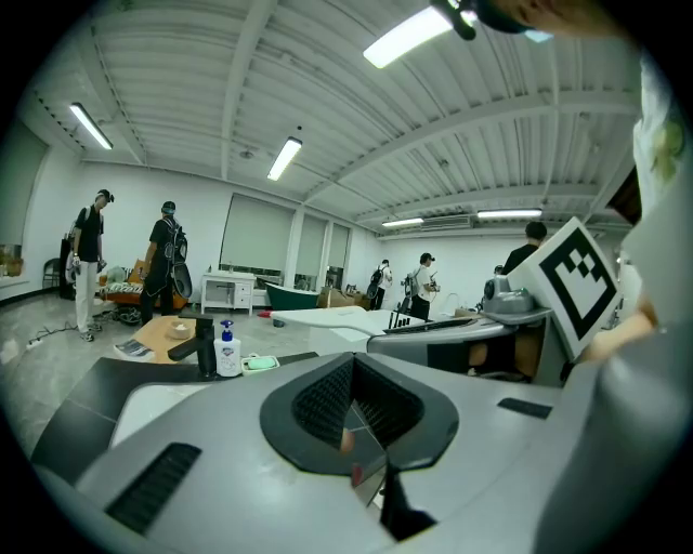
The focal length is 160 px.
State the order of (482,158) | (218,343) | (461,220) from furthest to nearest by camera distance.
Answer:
(461,220), (482,158), (218,343)

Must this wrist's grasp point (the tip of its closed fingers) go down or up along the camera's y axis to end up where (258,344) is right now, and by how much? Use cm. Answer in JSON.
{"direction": "down", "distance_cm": 87.5}

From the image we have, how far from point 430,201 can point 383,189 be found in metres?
1.011

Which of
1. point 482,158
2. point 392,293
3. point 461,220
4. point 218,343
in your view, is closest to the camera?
point 218,343

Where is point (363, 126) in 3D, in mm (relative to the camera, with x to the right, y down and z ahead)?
(152, -1816, 1566)

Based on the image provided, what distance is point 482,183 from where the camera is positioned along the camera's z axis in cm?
211.7

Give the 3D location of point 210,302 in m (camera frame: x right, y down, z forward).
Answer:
(-2.702, 0.519, 2.570)

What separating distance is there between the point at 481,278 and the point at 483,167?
2.728 m

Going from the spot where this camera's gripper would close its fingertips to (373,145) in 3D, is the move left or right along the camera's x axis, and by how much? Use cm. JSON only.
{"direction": "right", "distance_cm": 29.9}

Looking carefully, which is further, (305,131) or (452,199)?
(452,199)

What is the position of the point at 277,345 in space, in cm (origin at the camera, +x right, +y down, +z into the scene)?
(-99.8, 96.3, 203.0)

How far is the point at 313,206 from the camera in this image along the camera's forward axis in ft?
12.971

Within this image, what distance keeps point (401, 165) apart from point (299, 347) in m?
3.130

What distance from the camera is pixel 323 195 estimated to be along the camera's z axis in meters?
3.669

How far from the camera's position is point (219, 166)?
2367mm

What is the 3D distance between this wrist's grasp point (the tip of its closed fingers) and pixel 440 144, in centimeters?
258.4

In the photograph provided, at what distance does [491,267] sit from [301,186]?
490.6 centimetres

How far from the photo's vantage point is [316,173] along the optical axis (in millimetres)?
2422

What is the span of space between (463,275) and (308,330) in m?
3.966

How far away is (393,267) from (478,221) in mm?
2856

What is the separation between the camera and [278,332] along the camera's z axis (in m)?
2.454

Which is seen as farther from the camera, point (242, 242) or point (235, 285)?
point (242, 242)

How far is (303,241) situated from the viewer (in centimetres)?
427.1

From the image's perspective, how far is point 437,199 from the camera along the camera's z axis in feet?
9.619

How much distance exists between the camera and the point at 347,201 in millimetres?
3906

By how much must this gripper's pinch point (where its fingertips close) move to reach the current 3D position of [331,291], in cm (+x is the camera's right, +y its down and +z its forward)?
(-47.1, 34.2, 388.2)
